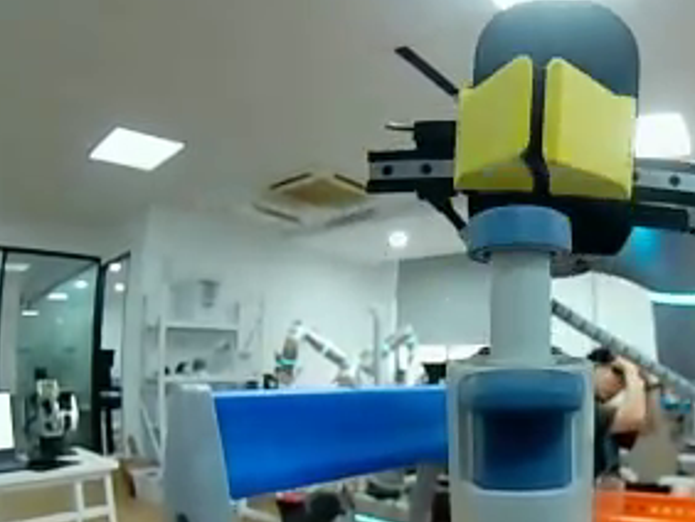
Let me know the depth of the surface at (282, 35).
2.49 m
Give the depth of the surface at (393, 451) relative to the camera.
0.40 m
Which is closer to where the photo was taken from, the surface at (121, 242) or the surface at (269, 52)?
the surface at (269, 52)
I'd like the distance from the camera to the surface at (134, 434).
4.60 m
